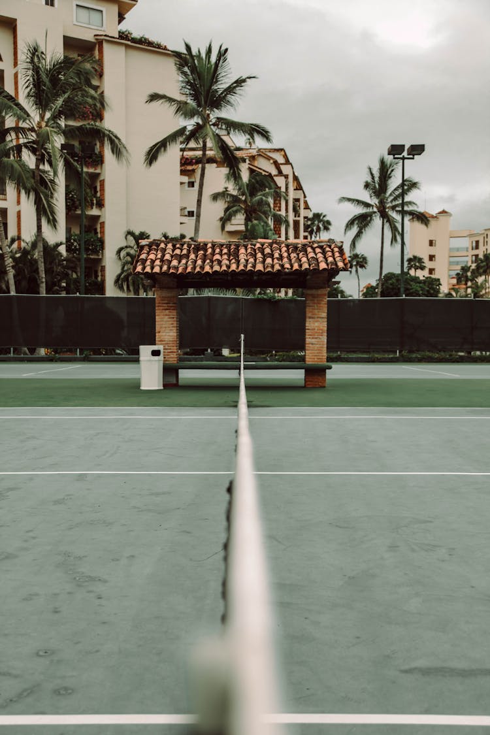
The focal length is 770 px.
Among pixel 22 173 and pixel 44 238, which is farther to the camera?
pixel 44 238

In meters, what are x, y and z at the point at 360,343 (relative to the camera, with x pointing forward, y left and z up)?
(33.19, -4.95, 1.04)

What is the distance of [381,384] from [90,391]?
772 centimetres

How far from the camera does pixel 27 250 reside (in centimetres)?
4281

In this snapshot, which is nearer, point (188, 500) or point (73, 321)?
point (188, 500)

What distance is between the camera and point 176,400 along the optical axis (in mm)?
15859

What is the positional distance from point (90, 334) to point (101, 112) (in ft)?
90.4

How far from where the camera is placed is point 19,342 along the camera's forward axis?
1262 inches

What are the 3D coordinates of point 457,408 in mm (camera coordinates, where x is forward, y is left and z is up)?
(14305, -3923, -750)

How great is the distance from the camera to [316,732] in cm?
269

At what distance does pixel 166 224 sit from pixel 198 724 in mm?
58457

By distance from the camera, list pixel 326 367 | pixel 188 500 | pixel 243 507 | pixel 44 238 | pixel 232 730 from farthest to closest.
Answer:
pixel 44 238, pixel 326 367, pixel 188 500, pixel 243 507, pixel 232 730

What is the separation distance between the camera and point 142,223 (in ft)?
186

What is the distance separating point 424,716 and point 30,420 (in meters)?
10.4

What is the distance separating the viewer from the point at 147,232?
5619 cm

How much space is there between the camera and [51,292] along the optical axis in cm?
4428

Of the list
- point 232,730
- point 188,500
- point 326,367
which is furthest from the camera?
point 326,367

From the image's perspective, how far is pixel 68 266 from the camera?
1868 inches

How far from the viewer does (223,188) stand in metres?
67.9

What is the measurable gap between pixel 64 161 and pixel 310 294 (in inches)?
692

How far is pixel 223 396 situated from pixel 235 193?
4723 centimetres

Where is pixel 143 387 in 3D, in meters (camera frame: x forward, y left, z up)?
(18.62, 2.45, -0.49)

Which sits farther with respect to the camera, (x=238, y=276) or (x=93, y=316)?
(x=93, y=316)
